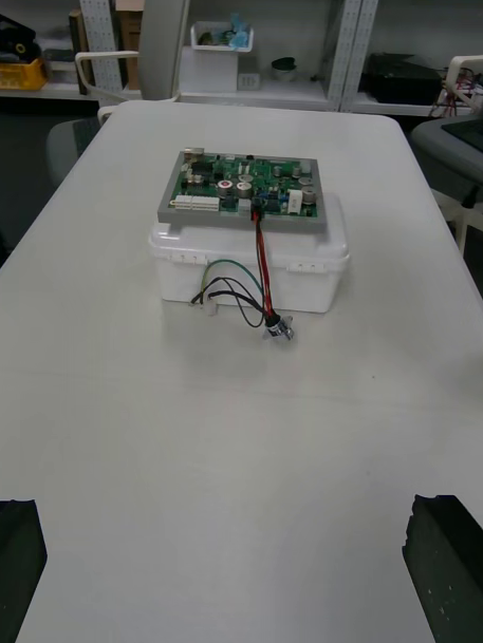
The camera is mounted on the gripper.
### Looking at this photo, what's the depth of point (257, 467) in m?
0.422

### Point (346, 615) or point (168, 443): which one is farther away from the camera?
point (168, 443)

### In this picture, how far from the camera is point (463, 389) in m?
0.500

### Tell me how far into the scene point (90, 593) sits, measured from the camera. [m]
0.339

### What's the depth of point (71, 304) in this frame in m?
0.570

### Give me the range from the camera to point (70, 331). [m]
0.536

